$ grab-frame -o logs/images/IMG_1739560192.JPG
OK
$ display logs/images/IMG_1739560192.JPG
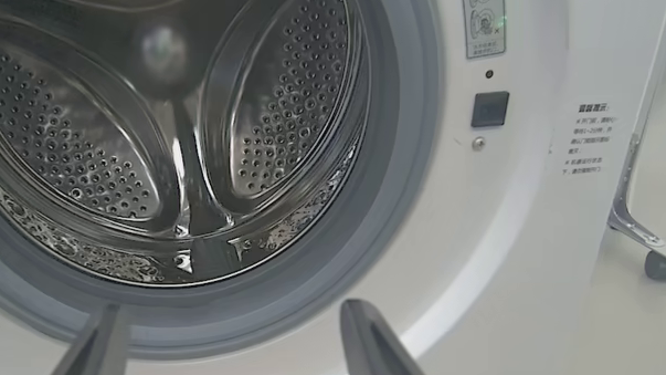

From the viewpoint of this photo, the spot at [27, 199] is 34.4cm away.
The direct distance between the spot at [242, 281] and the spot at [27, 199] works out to 16.5cm.
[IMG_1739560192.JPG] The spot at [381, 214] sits 39.6cm from the camera.
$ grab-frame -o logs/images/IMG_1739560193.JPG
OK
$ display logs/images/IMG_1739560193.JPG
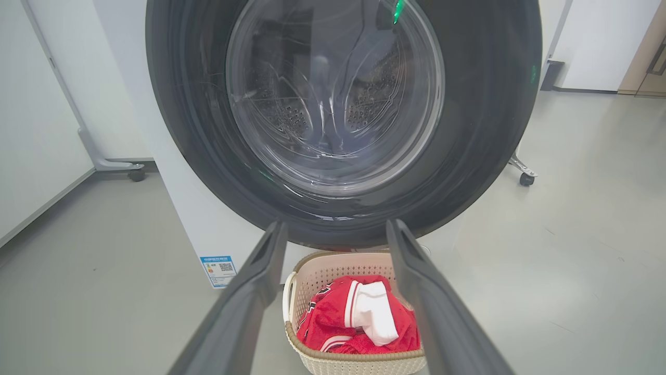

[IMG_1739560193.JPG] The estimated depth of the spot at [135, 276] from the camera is 55.3cm.
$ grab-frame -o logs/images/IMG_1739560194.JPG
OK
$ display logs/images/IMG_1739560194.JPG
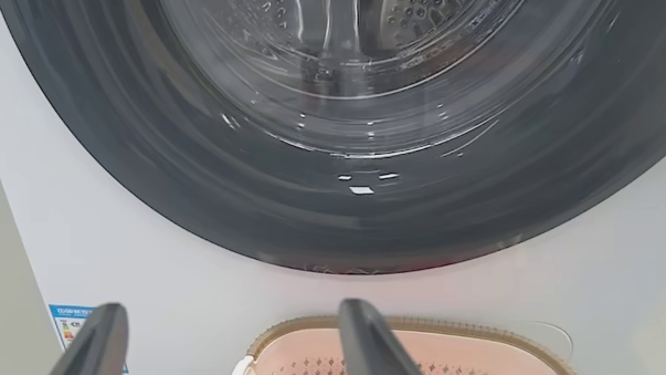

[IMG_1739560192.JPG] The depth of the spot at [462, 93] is 37.5cm.
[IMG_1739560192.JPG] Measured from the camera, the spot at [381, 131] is 37.4cm away.
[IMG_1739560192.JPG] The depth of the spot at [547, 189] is 40.5cm.
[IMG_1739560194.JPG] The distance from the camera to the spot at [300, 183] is 42.4cm.
